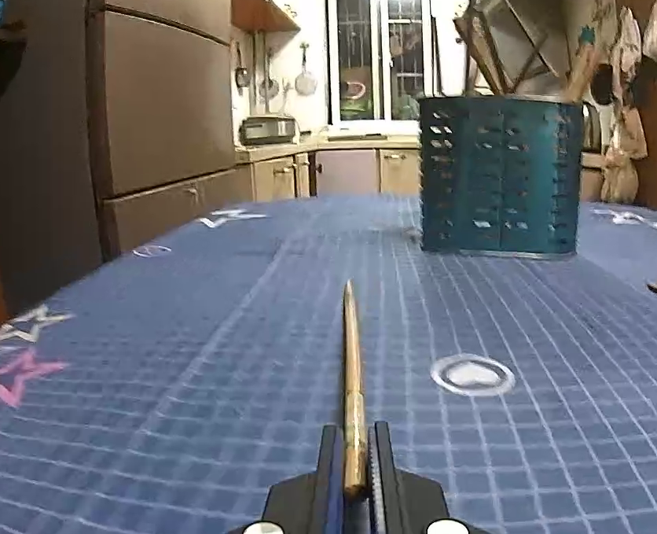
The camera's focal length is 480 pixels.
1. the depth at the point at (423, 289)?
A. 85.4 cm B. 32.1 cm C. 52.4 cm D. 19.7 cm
B.
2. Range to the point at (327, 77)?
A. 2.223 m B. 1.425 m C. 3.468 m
C.
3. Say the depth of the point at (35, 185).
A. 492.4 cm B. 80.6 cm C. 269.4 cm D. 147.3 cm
B.
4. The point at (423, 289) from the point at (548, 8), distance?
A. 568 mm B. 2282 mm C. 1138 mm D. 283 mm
B.
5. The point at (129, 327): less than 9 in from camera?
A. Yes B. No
B.
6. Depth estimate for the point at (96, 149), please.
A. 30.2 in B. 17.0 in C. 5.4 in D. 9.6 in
A.
